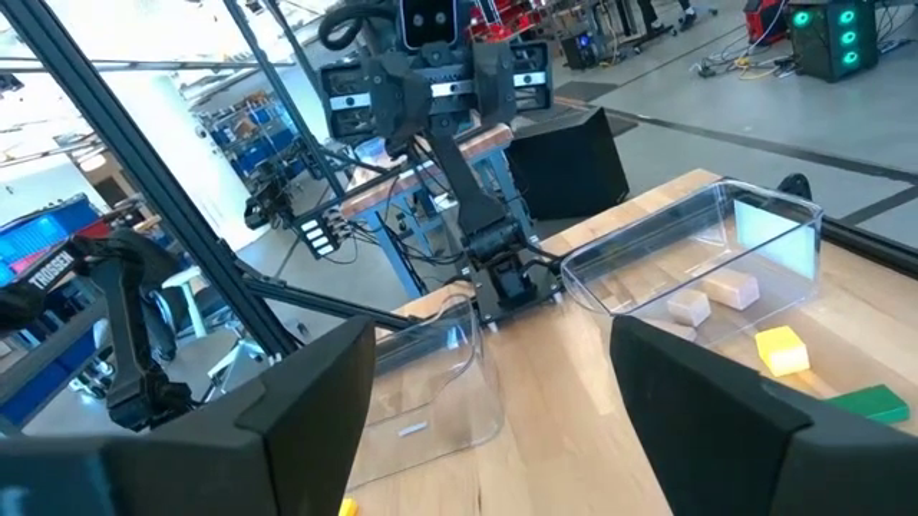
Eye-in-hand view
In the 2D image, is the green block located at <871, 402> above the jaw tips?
Nope
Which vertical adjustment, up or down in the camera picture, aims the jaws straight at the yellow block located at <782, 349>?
Down
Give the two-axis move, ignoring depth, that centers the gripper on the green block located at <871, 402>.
Right: 31.3 centimeters, down: 17.9 centimeters
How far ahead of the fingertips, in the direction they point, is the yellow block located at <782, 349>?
26.8 centimeters
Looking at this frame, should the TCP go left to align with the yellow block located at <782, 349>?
Nope
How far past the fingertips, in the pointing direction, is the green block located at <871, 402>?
19.9 centimeters
